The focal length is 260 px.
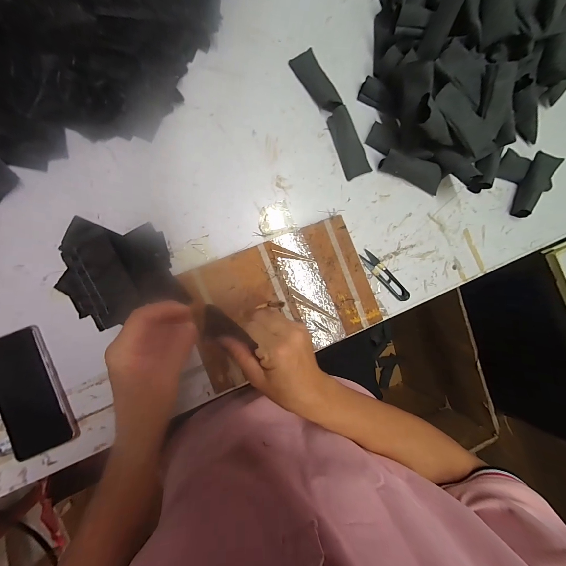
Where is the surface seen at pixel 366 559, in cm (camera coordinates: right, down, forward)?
(5.5, 18.2, 17.2)

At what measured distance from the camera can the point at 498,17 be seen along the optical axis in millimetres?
354

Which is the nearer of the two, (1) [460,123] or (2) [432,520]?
(2) [432,520]

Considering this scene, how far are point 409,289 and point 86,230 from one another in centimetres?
48.9

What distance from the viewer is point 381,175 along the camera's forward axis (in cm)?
42.5

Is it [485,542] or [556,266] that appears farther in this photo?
[556,266]

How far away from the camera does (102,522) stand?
0.713 ft

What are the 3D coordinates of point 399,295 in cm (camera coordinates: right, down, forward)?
(18.7, 2.1, 42.0)

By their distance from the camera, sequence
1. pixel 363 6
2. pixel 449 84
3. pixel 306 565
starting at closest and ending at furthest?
pixel 306 565 → pixel 449 84 → pixel 363 6

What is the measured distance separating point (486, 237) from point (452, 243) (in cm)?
6.4

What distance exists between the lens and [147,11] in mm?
357

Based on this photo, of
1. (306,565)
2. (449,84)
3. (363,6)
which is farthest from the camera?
(363,6)

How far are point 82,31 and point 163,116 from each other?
0.403ft

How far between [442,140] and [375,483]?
0.442m

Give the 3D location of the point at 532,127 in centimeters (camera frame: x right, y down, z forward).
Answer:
(42.7, -26.6, 44.9)

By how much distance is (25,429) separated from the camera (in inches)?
13.54

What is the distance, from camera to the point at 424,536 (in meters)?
0.185

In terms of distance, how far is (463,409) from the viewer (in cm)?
82.0

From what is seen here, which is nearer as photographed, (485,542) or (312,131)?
(485,542)

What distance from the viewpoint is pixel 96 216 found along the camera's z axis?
0.378 meters

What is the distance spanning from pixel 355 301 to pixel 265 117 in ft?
1.058

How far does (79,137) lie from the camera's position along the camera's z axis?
378 mm

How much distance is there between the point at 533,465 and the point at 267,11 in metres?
1.229
